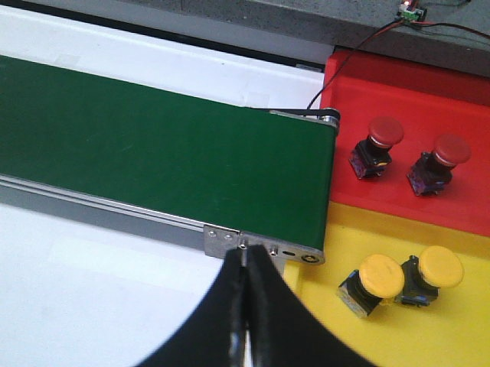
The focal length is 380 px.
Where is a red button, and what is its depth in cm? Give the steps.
Pixel: (385, 129)
Edge pixels: (369, 131), (403, 131)
Size in the image = 403 - 369 = 34 px
True size ~ 3.6 cm
Distance from the camera = focal length * true size / size in the image = 380 * 3.6 / 34 = 40.2 cm
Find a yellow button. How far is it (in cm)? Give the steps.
Pixel: (381, 277)
Edge pixels: (359, 276), (403, 276)
Size in the image = 403 - 359 = 44 px
True size ~ 3.8 cm
Distance from the camera = focal length * true size / size in the image = 380 * 3.8 / 44 = 32.8 cm
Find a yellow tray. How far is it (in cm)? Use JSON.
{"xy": [446, 332], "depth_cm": 37.3}
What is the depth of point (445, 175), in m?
0.426
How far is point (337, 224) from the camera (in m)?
0.430
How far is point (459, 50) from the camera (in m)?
0.480
